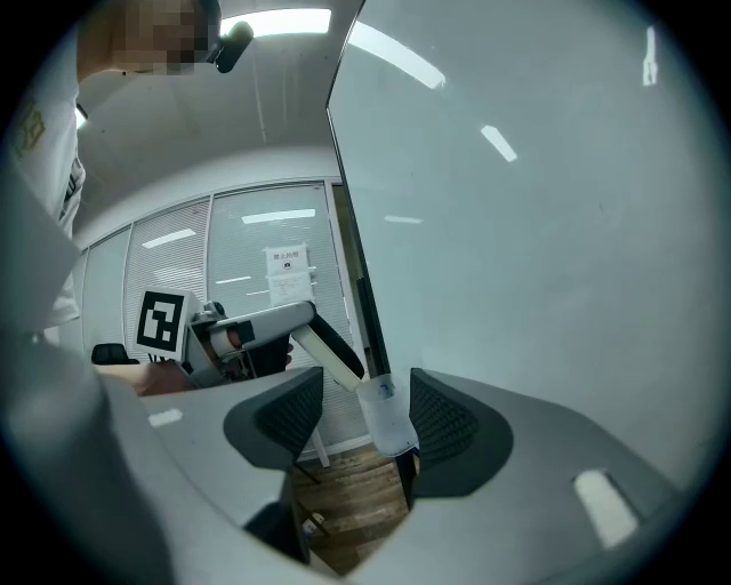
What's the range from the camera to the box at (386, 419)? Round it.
It's 7 in away.
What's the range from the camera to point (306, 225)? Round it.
It's 53 in away.
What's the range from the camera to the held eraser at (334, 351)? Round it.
It's 8 in away.
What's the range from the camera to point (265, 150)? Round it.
It's 53 in away.
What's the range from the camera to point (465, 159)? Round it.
It's 4 in away.
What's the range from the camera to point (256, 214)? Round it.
It's 49 in away.
